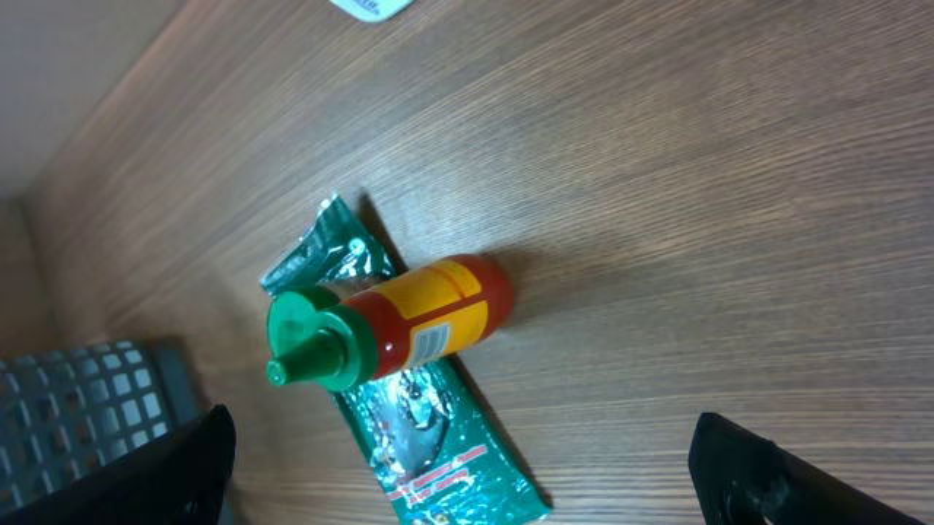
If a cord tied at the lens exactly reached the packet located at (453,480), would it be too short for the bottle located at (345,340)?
no
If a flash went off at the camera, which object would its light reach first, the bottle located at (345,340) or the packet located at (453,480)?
the bottle
